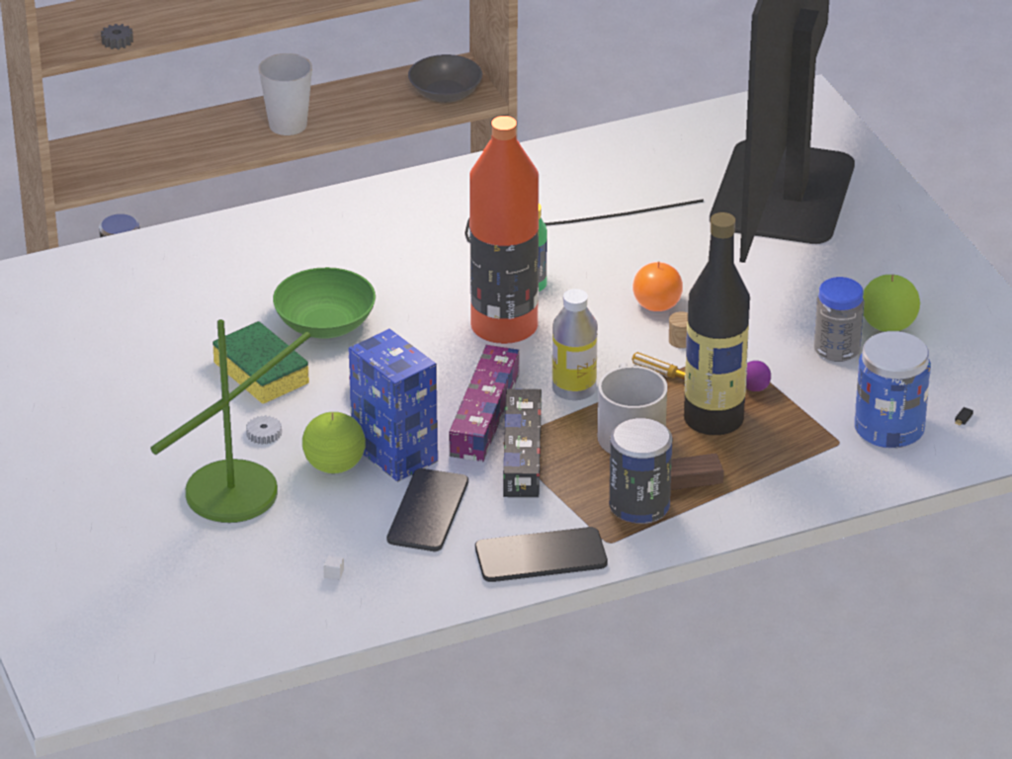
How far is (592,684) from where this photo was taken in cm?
491.8

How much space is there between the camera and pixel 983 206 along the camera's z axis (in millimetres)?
5872

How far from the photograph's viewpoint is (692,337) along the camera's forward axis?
420.4 cm

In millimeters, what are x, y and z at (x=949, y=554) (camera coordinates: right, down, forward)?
(665, 263, 5143)

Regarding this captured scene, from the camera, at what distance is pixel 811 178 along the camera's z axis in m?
4.708

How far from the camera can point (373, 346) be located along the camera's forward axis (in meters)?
4.166

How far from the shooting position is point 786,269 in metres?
4.556

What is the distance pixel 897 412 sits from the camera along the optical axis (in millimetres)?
4213

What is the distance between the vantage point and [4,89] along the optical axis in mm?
6166

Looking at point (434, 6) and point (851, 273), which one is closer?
point (851, 273)

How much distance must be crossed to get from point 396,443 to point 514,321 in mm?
320

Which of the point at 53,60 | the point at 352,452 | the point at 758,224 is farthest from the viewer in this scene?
the point at 53,60

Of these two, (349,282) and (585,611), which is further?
(585,611)

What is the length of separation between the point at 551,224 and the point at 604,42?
1.708m

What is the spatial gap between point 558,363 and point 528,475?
8.12 inches

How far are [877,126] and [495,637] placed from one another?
4.946ft

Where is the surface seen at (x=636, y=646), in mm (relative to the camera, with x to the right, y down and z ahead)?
(190, 388, 4981)
